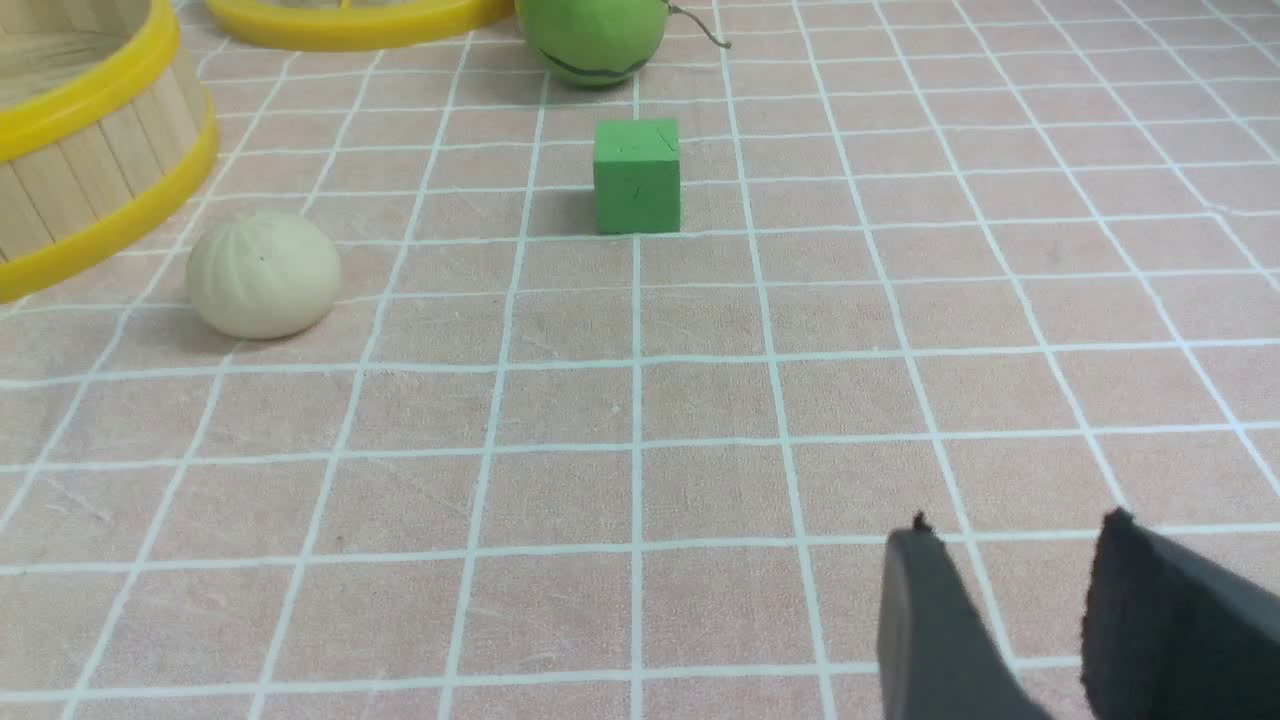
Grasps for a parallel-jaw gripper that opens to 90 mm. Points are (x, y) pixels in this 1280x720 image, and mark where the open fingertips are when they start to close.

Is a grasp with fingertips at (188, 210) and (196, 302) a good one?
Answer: No

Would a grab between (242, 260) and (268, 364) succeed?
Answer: Yes

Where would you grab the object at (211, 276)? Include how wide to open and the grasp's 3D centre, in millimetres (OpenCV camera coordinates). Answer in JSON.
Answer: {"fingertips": [[181, 299], [363, 307]], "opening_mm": 70, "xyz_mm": [-144, -27, 338]}

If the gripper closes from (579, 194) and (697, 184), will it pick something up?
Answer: Yes

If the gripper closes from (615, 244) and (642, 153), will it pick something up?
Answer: Yes

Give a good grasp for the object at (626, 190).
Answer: [[573, 197], [704, 193]]

